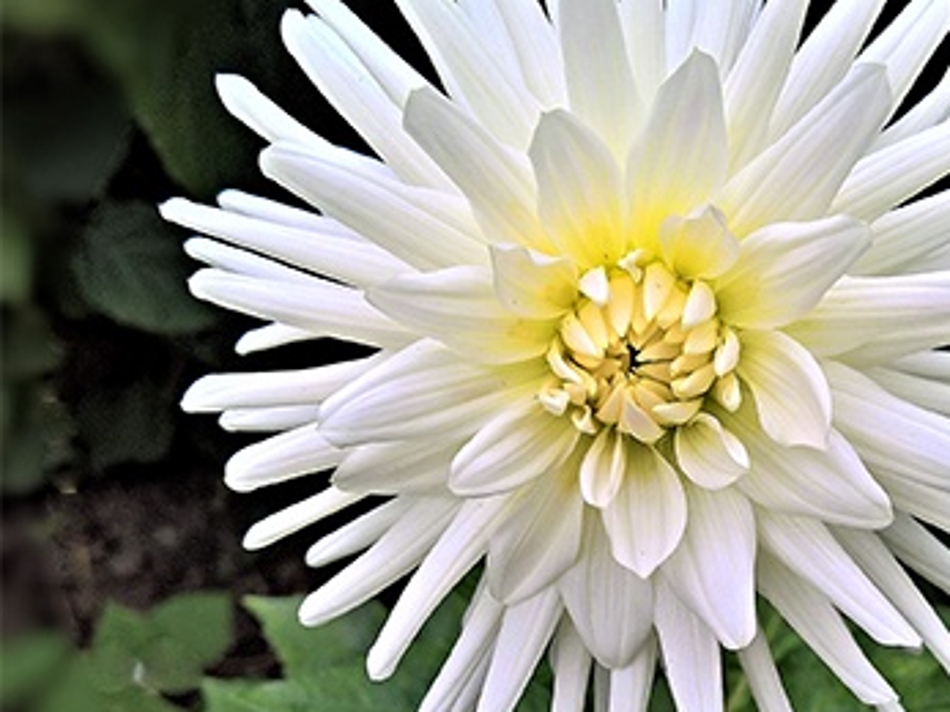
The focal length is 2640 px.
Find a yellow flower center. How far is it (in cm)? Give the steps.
Location: (642, 351)
Endpoints: (540, 392), (732, 329)
Size in the image = √((732 - 540)² + (392 - 329)²) = 202 px
Actual size ≈ 3.1 cm
Distance = focal length · actual size / size in the image = 2640 · 3.1 / 202 = 40.5 cm
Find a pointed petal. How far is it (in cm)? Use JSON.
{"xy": [598, 56], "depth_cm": 39.9}
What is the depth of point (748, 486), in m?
0.410
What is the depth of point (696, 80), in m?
0.388
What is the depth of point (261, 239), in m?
0.413
